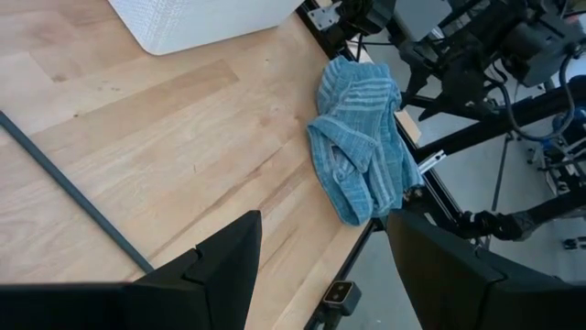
Input: If I'm looking through this camera, how far away is point (134, 103) (inches)?
Output: 15.9 inches
Input: Which one is farther, camera-wise: point (293, 189) or point (131, 19)?
Output: point (293, 189)
Input: Let me know the depth of point (319, 286). (in inches)
Output: 19.1 inches
Input: Say whether point (20, 38) sits closer to the lens than point (529, 256) does.
Output: yes
